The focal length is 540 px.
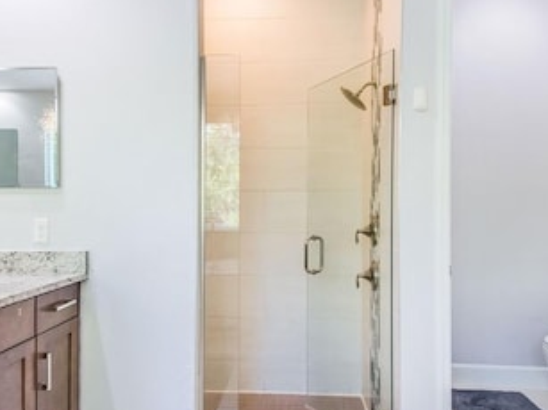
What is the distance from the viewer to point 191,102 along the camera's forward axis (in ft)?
7.83

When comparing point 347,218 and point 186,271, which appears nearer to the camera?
point 186,271

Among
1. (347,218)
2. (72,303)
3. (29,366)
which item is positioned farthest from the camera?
(347,218)

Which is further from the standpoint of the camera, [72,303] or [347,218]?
[347,218]

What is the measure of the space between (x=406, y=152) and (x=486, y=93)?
1.59 m

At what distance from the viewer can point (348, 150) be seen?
3.10 metres

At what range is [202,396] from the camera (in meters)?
2.47

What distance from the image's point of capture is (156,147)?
7.83 ft

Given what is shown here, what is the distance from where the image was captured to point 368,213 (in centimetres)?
291

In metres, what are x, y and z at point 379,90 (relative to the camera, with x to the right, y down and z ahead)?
(0.48, -0.54, 2.61)

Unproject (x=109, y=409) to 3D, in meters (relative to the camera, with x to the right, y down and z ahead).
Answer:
(-0.75, 0.92, 2.36)

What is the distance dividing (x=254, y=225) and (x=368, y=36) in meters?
1.31

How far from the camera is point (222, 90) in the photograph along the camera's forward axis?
2.58 m

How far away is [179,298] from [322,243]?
113cm

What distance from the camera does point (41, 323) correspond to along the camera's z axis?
200 centimetres

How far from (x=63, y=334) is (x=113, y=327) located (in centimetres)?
24

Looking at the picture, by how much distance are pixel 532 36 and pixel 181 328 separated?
115 inches

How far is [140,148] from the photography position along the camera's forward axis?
7.84 feet

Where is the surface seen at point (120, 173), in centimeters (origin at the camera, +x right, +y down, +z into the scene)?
(-70, -14, 239)

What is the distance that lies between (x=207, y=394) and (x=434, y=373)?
1.04 m

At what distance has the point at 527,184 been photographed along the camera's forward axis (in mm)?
3646

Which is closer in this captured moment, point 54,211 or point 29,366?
point 29,366

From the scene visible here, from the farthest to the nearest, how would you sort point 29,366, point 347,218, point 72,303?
point 347,218 → point 72,303 → point 29,366
